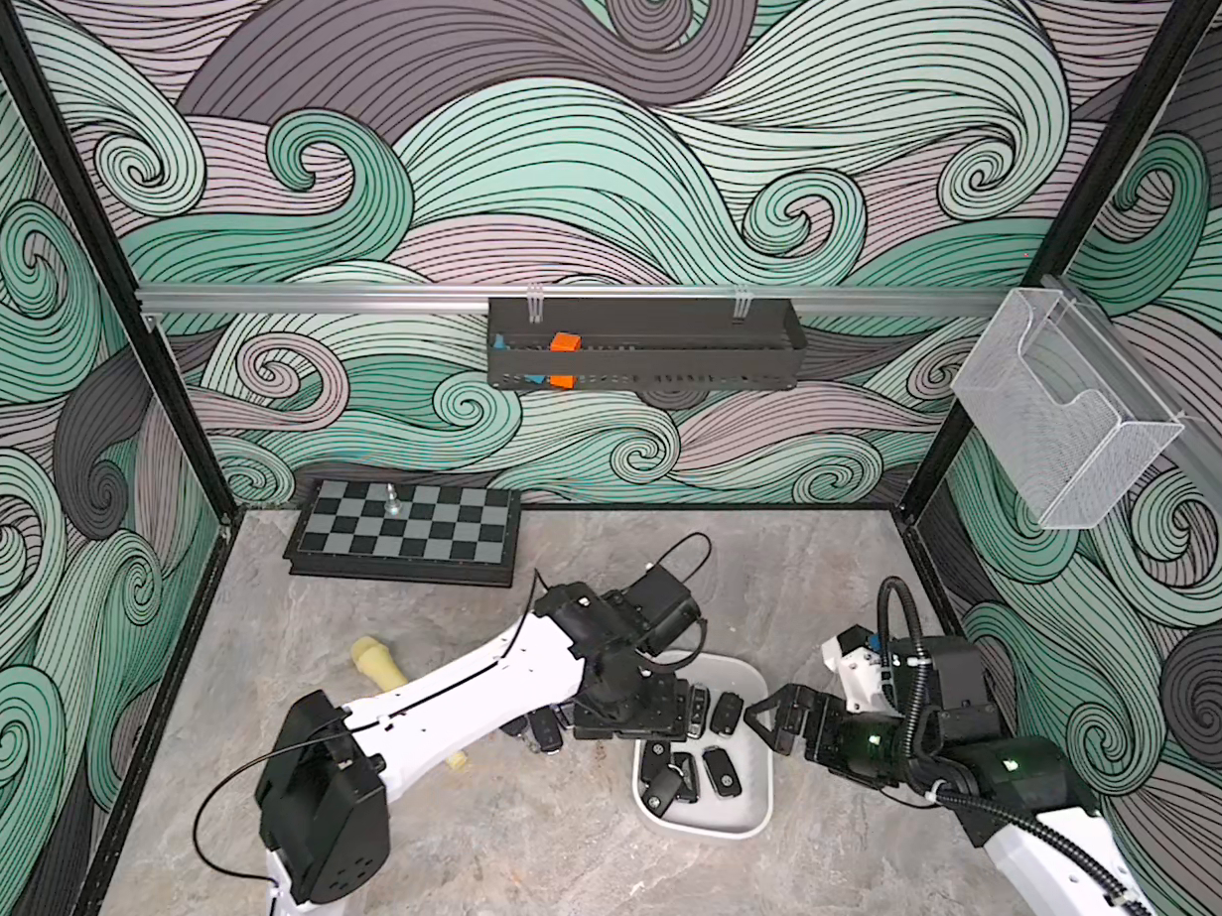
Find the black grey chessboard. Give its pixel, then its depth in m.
(398, 532), 1.154 m
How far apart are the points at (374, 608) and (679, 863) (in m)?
0.566
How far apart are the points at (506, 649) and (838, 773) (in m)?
0.365
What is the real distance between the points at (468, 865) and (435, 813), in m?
0.077
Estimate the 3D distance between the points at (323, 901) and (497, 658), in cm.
20.8
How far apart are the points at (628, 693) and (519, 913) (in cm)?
33.3
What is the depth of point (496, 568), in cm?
111.7
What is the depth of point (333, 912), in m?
0.572
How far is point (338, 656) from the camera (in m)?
1.055
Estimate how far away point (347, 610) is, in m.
1.100
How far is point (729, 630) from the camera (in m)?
1.080
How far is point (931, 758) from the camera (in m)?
0.554
